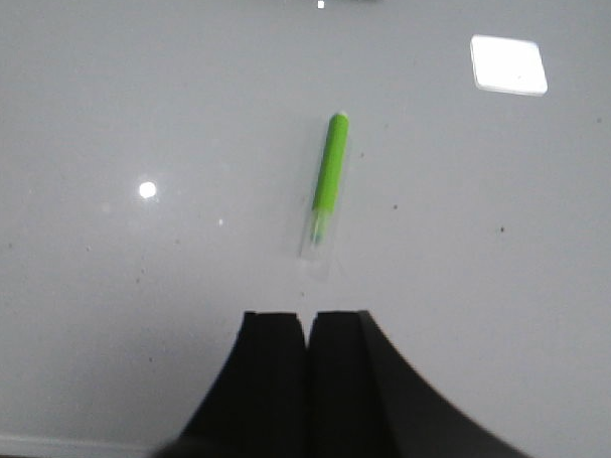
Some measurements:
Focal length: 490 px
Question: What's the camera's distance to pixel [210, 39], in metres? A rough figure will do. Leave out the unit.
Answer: 0.44

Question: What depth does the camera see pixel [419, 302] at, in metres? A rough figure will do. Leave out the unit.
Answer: 0.34

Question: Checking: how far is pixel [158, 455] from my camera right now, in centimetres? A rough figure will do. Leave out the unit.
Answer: 7

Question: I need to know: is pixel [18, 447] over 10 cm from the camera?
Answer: yes

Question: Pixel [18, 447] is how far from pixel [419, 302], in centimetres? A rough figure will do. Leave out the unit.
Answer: 25

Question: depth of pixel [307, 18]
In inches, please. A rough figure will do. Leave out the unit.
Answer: 18

